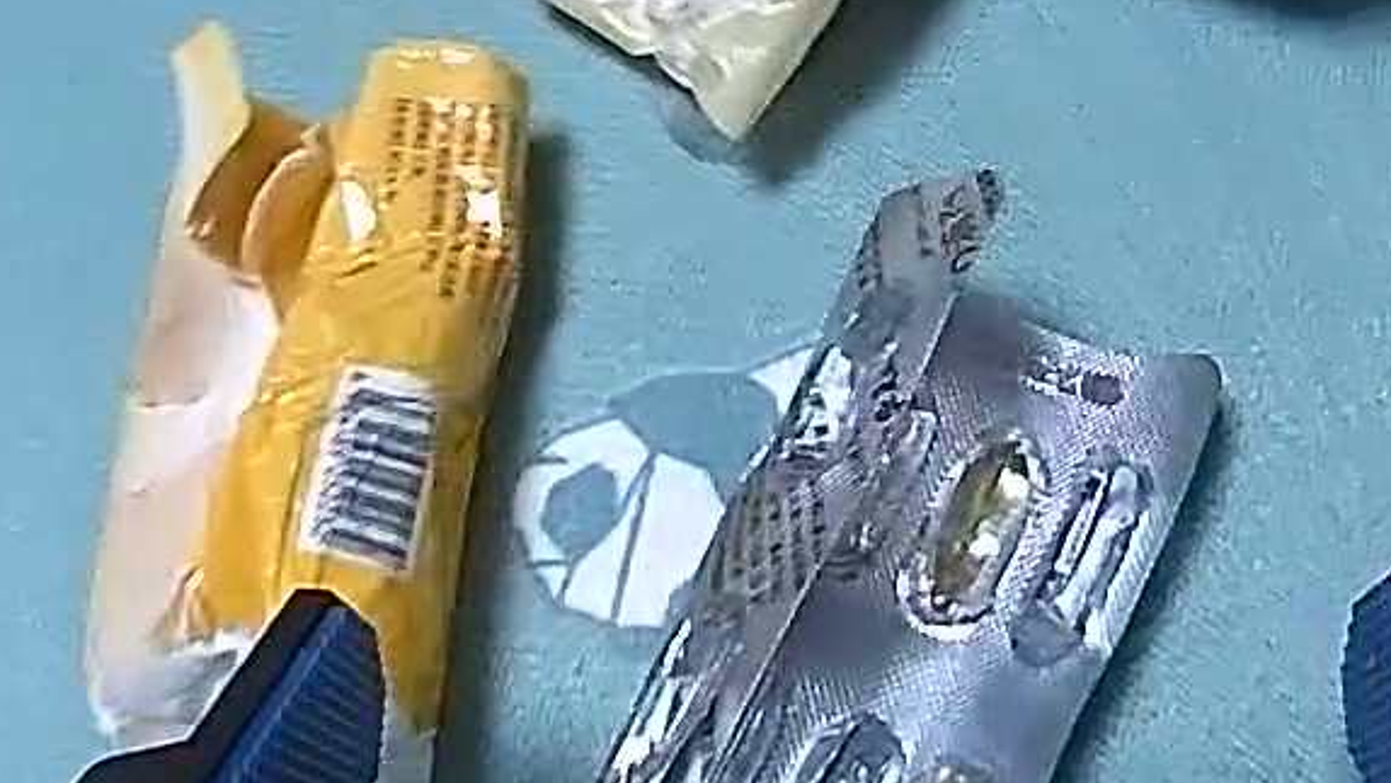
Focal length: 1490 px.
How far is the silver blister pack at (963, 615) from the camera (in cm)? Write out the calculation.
Actual size ≈ 4.0 cm
Opposite edges: (724, 504), (1100, 679)
Size in pixels = sqrt((1100 - 724)^2 + (679 - 504)^2) = 415 px
Distance = focal length * actual size / size in pixels = 1490 * 4.0 / 415 = 14.4 cm
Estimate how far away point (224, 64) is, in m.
0.16
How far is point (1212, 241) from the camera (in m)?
0.17
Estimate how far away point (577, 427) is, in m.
0.16
